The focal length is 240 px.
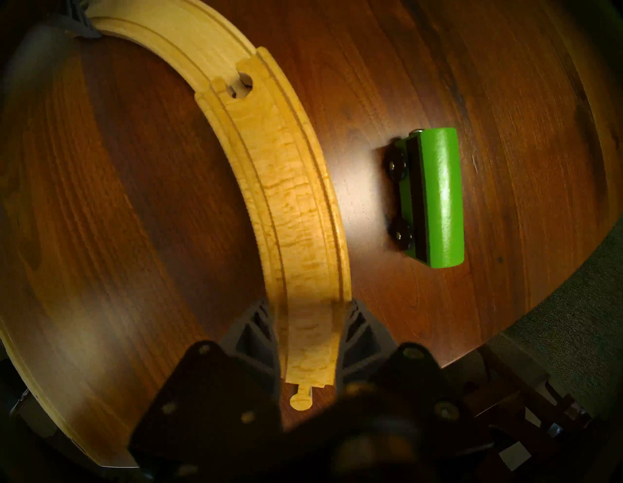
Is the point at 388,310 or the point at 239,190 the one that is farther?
the point at 388,310

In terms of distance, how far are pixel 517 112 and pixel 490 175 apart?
0.192 ft

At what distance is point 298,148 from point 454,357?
0.665 ft

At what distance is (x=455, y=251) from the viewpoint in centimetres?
11.8

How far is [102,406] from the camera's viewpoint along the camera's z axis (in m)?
0.161

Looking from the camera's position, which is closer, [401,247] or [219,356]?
[219,356]

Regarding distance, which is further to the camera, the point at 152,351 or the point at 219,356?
the point at 152,351

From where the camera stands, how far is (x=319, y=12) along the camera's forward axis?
123mm

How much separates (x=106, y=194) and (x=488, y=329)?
30.2 cm

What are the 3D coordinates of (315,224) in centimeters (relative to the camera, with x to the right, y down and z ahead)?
(0.3, -0.7, 10.2)

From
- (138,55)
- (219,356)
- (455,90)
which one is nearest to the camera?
(219,356)

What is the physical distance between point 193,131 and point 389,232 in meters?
0.136

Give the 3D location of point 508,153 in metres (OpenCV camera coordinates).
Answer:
(0.148, -0.063, 0.150)

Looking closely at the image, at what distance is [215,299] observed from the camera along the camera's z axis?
5.95 inches

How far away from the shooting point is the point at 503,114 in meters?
0.144

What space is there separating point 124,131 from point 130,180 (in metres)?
0.031

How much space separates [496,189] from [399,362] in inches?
6.13

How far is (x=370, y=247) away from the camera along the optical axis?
154 mm

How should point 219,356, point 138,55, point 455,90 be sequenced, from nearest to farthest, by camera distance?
point 219,356 < point 138,55 < point 455,90

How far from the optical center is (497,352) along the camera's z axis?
0.900 m

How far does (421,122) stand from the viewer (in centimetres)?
14.1

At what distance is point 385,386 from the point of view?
0.198 feet

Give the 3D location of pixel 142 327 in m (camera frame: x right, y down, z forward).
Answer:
(-0.115, 0.061, 0.150)
